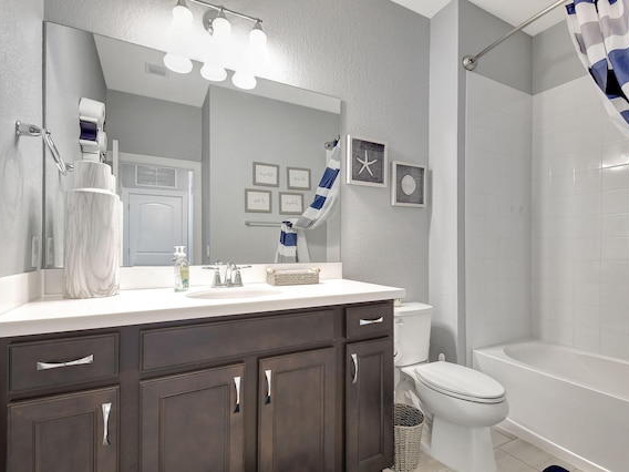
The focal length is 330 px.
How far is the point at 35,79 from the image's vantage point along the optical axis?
4.15 ft

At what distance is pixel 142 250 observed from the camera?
1.52 m

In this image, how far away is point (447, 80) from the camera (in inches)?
88.4

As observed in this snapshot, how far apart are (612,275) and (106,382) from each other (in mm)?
2818

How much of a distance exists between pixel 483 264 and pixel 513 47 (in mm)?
1685

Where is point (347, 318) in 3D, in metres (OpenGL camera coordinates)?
(0.14, -0.34, -1.38)

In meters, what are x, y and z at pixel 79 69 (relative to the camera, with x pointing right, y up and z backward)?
(-0.98, 0.69, -1.42)

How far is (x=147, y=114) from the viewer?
1544mm

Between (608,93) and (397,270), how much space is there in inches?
54.2

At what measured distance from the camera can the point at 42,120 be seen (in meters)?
1.31

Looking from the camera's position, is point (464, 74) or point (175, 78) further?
point (464, 74)

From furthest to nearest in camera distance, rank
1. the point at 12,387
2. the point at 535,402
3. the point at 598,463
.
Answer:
the point at 535,402 → the point at 598,463 → the point at 12,387

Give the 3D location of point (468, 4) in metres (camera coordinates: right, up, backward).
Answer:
(1.06, 1.58, -2.24)

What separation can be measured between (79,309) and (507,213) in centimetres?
261

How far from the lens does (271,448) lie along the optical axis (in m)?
1.21

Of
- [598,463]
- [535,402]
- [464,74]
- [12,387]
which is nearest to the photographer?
[12,387]

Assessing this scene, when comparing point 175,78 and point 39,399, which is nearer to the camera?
point 39,399

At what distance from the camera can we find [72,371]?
3.07ft

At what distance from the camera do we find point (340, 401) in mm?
1369

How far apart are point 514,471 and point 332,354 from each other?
3.89ft

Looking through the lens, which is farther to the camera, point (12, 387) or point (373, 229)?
point (373, 229)

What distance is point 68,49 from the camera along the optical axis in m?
1.39

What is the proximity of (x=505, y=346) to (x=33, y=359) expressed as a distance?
257 cm
